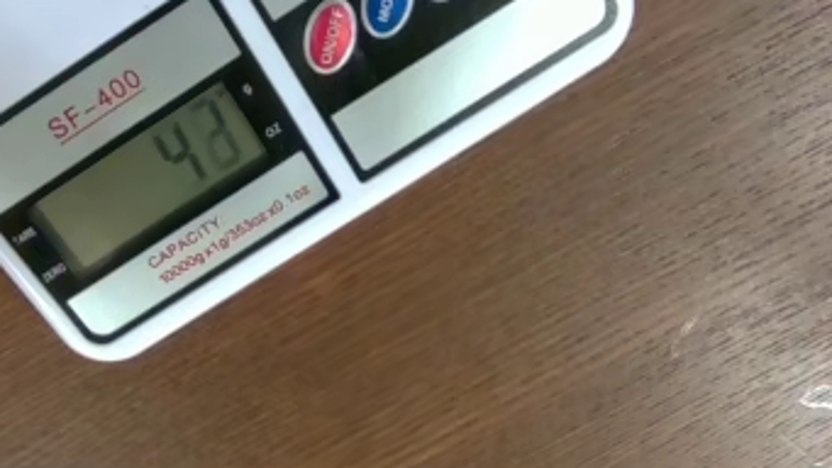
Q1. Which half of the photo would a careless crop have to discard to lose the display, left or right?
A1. left

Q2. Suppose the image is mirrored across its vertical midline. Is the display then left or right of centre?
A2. right

